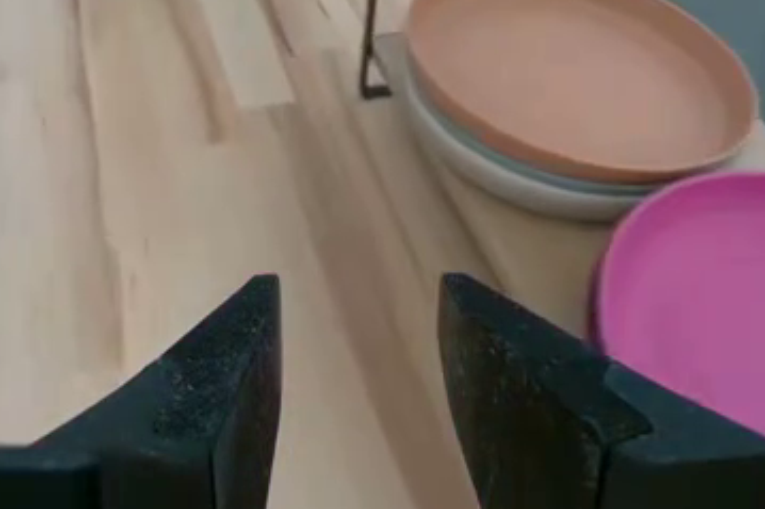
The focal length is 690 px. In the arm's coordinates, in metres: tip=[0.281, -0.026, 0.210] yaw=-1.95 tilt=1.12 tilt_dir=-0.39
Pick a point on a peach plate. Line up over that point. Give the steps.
Peach plate: pixel (578, 67)
Going straight down, the gripper lands: below the picture
Error right in the picture ≈ 0.156 m
Error up in the picture ≈ 0.271 m
Picture right, in the arm's axes = (cos(yaw), sin(yaw)) = (cos(-1.95), sin(-1.95)) = (-0.370, -0.929)
Picture up, in the arm's axes = (-sin(yaw), cos(yaw)) = (0.929, -0.370)
Move = error right × picture right + error up × picture up = 0.156 × (-0.370, -0.929) + 0.271 × (0.929, -0.370) = (0.194, -0.245) m
Goal = tip + move = (0.281, -0.026) + (0.194, -0.245) = (0.475, -0.271) m
Distance to move = √(0.194² + (-0.245)²) = 0.313 m
Lined up before the move (within 0.02 m)? 0.313 ≥ 0.02, so no
